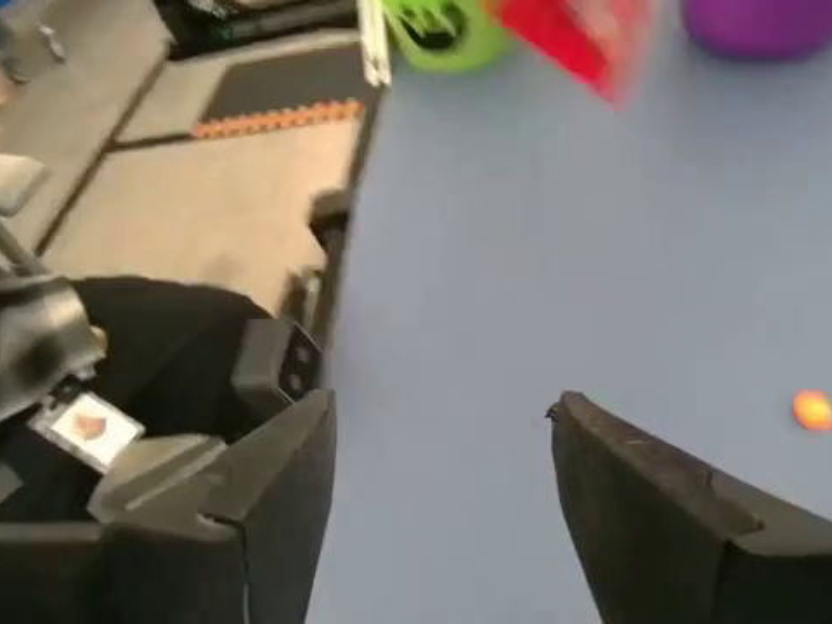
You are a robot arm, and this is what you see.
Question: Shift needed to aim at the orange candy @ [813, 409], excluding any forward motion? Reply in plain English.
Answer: To point right at the orange candy @ [813, 409], I need to shift 0.181 metres right and 0.075 metres down.

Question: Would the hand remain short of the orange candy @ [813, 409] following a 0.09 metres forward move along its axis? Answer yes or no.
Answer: yes

